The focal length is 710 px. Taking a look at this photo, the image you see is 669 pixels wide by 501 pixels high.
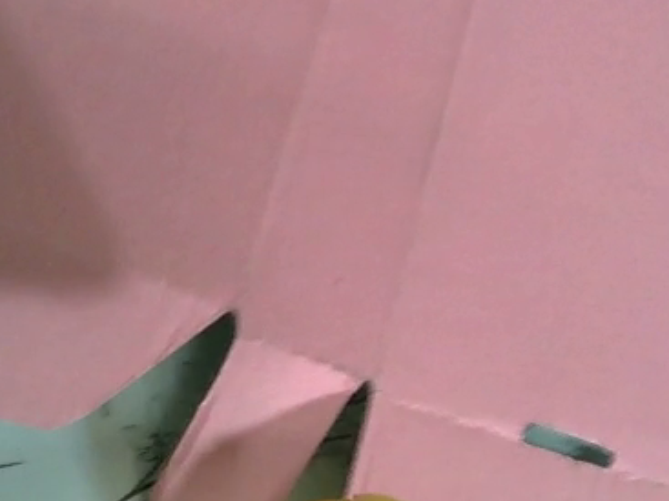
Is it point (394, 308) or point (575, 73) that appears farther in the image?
point (575, 73)

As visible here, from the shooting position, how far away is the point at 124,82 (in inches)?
3.76

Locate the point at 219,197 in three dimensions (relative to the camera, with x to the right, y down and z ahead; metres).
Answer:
(-0.016, -0.007, 0.102)

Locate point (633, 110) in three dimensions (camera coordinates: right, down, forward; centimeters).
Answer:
(6.8, -3.2, 16.1)

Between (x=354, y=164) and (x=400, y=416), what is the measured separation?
44mm

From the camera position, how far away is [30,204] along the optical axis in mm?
88

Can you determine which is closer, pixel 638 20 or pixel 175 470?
pixel 175 470

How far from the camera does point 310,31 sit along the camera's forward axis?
0.110 m

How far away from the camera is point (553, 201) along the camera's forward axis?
144 millimetres

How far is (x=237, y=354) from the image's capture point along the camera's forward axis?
104 millimetres

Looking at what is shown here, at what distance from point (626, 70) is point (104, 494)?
137 mm

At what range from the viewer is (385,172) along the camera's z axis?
4.65 inches

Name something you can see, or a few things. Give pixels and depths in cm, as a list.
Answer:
- paper box (482, 110): 13.1 cm

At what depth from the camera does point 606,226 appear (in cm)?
15.5

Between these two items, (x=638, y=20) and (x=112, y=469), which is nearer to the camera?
(x=112, y=469)

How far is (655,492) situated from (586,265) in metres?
0.065

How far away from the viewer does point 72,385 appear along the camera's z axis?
94 mm

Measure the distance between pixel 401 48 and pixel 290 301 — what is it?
4.7 cm
